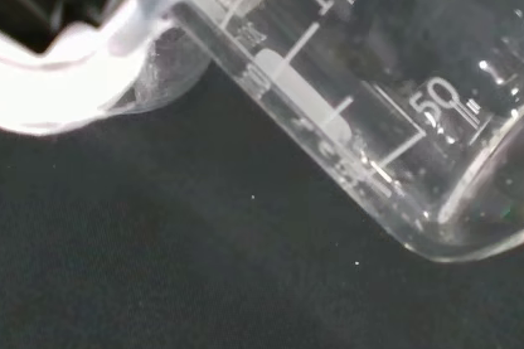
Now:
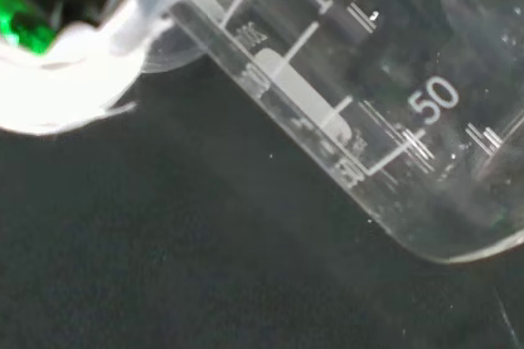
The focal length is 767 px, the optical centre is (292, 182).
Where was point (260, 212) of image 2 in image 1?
[241, 254]
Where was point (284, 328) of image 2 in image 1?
out of view
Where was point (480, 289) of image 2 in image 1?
[477, 334]
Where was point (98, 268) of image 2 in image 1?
[71, 314]
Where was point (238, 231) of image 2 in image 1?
[219, 273]
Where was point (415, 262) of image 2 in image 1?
[406, 306]
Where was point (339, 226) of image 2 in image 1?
[325, 268]
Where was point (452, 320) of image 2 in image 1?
out of view
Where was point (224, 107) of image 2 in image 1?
[205, 147]
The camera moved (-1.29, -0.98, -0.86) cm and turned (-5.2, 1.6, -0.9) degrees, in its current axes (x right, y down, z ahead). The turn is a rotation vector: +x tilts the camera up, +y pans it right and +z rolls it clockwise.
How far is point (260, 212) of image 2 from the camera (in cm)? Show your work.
Same point in image 1: (241, 254)
Lens distortion: small
Without the rotation = (241, 254) rotated by (5.2, -1.6, 0.9) degrees = (219, 183)
Shift in x = 219 − 260 = -41 px
Pixels from centre = 219 − 292 = -73 px
Depth = (focal length × move right − pixels from centre × move ahead) ÷ shift = (767 × (-1.29) − (-73) × (-0.86)) ÷ (-41) = (-989.43 − 62.78) ÷ (-41) = -1052.21 ÷ (-41) = 25.7 cm
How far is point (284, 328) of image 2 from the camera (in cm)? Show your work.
Same point in image 1: out of view, so can't triangulate
Depth ≈ 25.9 cm
